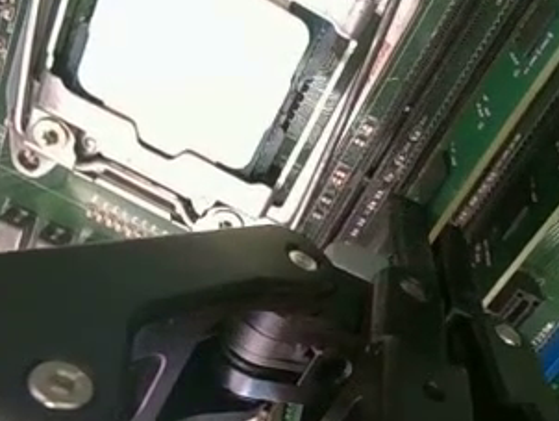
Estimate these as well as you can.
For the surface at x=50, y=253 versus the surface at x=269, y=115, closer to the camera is the surface at x=50, y=253.
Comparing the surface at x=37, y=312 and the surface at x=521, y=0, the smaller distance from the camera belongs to the surface at x=37, y=312.
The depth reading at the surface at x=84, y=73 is 17.2 centimeters.
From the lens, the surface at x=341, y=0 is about 15.5 centimeters away.
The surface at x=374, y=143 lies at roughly 17.1 centimeters from the camera.
